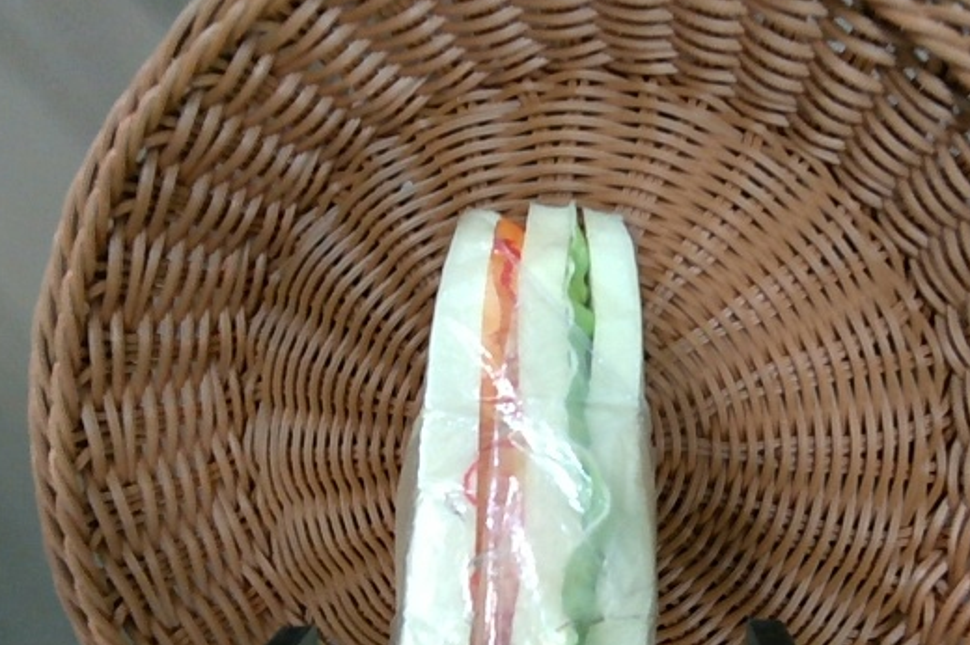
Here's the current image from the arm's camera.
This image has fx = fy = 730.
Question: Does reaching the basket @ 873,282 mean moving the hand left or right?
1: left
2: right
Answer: 2

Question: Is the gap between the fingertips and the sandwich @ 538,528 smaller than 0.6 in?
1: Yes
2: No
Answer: 2

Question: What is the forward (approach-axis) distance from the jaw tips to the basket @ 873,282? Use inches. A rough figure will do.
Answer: 2 in

